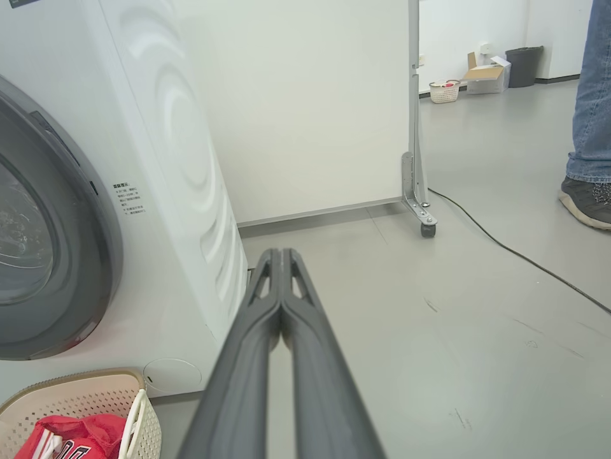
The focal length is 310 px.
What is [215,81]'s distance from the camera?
3.100 ft

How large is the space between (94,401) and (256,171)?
0.80 metres

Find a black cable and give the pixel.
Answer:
(529, 261)

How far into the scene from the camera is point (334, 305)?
822mm

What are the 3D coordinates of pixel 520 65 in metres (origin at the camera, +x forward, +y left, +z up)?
(3.324, -2.063, 1.582)

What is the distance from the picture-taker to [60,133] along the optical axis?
1.136 feet

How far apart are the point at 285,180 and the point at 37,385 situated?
2.869 feet

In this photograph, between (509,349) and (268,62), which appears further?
(268,62)

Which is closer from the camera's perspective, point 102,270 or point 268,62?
point 102,270

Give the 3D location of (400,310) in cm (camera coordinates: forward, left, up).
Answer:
(77.6, -22.7, -19.6)

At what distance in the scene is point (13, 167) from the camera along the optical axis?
33.7 cm

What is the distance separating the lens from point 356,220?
1232mm

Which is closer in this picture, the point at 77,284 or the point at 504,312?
the point at 77,284

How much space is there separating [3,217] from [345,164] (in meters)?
0.93

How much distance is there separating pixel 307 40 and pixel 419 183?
0.58 m

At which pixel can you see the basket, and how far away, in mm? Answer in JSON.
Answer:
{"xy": [77, 395], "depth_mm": 511}

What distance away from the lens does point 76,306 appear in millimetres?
407

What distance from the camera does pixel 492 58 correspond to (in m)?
3.50

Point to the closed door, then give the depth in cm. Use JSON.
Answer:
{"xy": [100, 255], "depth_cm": 38.6}

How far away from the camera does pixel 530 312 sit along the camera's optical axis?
715 mm
